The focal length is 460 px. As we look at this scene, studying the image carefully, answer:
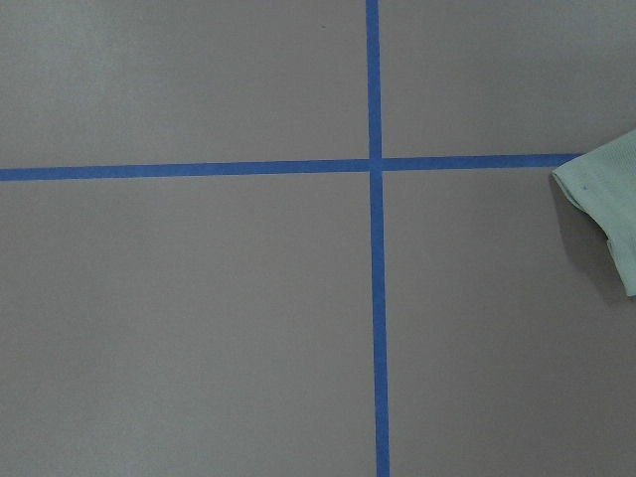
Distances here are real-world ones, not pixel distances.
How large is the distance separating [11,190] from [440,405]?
14.97 inches

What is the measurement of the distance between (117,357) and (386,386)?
0.689ft

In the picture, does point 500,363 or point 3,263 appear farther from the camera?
point 3,263

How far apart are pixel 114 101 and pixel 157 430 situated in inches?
10.36

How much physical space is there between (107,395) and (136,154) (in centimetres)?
19.1

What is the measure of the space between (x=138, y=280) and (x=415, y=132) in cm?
24.6

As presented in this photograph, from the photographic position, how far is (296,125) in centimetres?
36.4

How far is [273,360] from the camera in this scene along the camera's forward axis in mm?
356

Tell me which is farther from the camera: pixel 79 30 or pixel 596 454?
pixel 79 30

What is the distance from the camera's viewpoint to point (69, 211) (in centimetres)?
37.0

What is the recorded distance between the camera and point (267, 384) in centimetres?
35.6

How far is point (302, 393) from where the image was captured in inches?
13.94

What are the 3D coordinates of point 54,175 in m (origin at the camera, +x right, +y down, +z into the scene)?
(-0.213, -0.053, 0.373)

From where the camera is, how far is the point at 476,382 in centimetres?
34.8

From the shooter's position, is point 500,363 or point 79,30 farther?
point 79,30

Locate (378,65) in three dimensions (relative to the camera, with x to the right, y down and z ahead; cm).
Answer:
(4.7, -13.8, 36.3)

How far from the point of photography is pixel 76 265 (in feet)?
1.207

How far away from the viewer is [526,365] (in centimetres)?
34.7

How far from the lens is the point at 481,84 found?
0.358 meters

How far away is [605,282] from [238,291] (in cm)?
27.8

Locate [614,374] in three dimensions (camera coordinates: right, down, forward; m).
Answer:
(0.220, 0.099, 0.343)
